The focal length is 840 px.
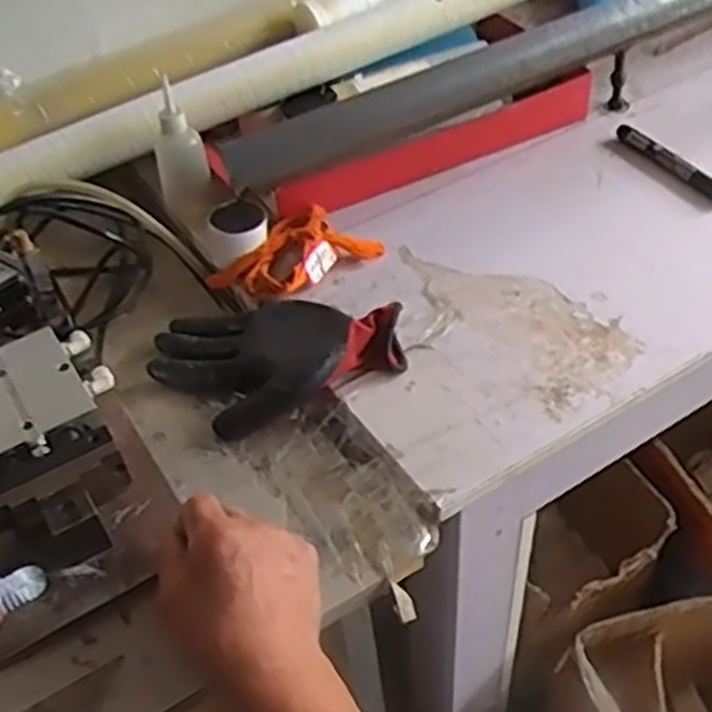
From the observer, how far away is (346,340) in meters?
0.649

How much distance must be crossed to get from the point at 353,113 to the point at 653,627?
624 mm

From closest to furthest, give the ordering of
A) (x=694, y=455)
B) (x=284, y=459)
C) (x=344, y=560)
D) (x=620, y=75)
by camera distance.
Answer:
1. (x=344, y=560)
2. (x=284, y=459)
3. (x=620, y=75)
4. (x=694, y=455)

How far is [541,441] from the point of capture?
59.8 centimetres

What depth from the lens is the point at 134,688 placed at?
0.509 m

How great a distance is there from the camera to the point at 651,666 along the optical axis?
0.862 metres

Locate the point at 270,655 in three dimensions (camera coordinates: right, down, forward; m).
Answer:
(-0.048, 0.170, 0.471)

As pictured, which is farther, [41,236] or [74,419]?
[41,236]

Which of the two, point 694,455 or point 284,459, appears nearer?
point 284,459

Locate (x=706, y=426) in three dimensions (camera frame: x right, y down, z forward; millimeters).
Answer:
(577, 116, 1388)

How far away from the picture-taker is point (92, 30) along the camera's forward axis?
0.926m

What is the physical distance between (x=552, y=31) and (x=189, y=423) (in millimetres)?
547

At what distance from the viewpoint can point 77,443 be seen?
0.596m

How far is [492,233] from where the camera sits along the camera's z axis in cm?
83.0

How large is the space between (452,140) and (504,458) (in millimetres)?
386

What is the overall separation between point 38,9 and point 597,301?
61.8cm

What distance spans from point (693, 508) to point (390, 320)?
2.108 feet

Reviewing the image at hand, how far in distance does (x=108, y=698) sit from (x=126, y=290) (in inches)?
15.02

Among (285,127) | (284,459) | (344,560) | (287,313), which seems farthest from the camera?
(285,127)

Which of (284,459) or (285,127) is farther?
(285,127)

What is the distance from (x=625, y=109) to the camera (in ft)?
3.064

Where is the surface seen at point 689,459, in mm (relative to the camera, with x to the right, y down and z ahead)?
(560, 174, 1408)

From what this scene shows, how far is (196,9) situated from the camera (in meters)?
0.940
